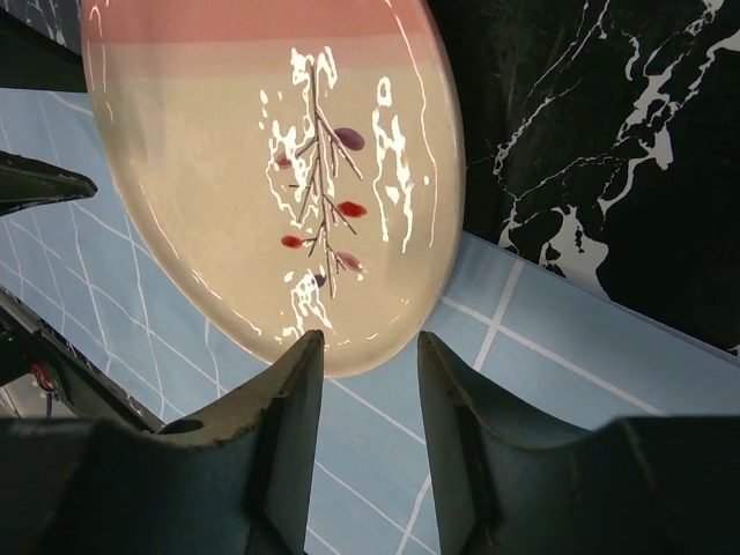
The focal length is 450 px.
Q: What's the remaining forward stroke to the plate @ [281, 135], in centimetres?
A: 7.6 cm
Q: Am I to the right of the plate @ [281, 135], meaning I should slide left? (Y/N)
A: Y
